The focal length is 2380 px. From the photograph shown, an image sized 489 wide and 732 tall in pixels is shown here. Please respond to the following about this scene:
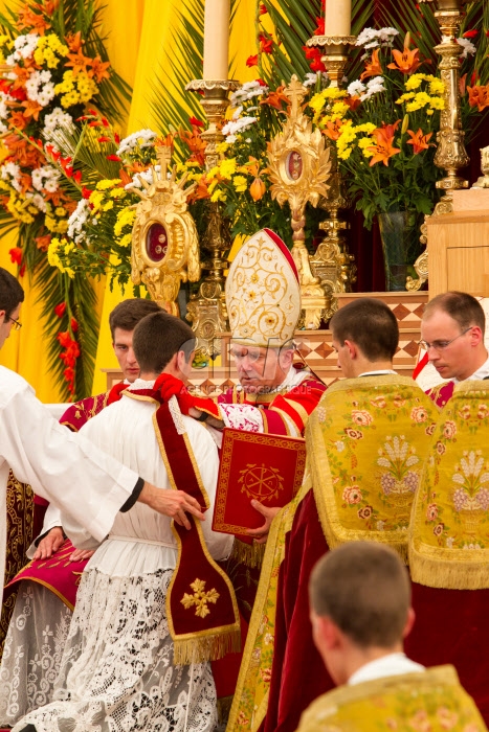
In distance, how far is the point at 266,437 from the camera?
7.36 metres

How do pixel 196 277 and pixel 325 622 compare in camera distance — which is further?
pixel 196 277

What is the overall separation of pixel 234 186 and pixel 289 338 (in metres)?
2.95

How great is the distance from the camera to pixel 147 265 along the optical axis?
12.3m

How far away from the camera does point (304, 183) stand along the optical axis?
11444 millimetres

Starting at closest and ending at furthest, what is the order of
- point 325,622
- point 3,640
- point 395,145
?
point 325,622 < point 3,640 < point 395,145

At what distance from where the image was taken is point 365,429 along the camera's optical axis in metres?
6.83

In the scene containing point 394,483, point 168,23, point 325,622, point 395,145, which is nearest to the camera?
point 325,622

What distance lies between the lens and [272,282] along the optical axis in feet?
30.8

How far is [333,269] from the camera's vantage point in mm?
11760

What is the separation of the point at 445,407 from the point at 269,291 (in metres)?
2.90

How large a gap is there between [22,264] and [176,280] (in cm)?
454

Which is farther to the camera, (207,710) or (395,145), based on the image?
(395,145)

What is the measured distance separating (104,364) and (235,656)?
22.4 feet

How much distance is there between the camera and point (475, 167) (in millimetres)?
12652

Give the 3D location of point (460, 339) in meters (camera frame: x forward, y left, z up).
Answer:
(7.40, -0.67, 0.08)

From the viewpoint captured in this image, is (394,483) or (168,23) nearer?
(394,483)

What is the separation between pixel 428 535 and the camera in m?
6.56

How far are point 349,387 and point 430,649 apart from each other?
31.0 inches

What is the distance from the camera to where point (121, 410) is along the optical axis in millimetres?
7721

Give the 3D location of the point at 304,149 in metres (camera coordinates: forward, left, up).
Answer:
(11.42, -0.29, 1.04)

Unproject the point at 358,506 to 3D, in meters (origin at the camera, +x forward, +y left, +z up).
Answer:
(6.80, -0.33, -0.40)

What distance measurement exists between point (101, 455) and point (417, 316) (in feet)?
11.5
